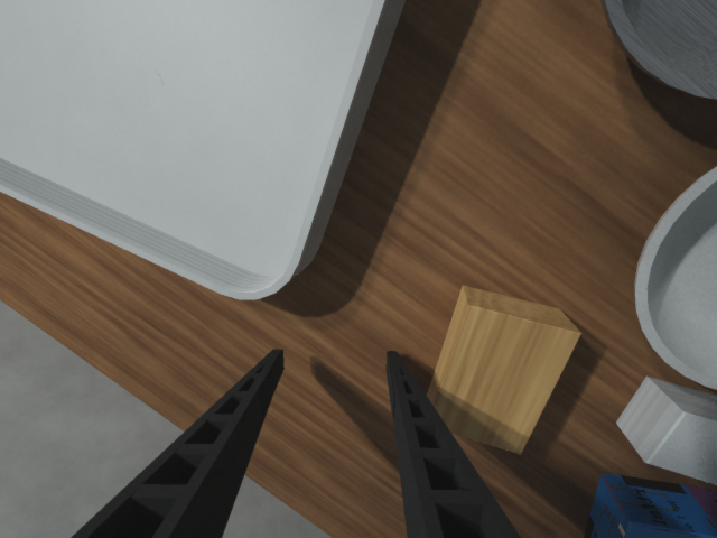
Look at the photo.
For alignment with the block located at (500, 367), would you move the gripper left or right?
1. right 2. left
1. right
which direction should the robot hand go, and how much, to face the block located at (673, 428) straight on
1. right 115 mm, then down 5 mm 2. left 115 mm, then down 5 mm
1. right 115 mm, then down 5 mm
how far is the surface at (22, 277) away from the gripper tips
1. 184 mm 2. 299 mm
1. 184 mm
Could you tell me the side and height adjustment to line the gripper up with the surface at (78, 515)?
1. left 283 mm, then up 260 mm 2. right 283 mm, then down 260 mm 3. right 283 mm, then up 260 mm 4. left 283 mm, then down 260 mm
4. left 283 mm, then down 260 mm
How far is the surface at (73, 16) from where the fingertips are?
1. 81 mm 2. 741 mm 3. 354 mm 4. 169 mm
4. 169 mm
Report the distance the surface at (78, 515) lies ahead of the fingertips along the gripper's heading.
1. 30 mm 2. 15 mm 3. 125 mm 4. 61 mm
3. 125 mm
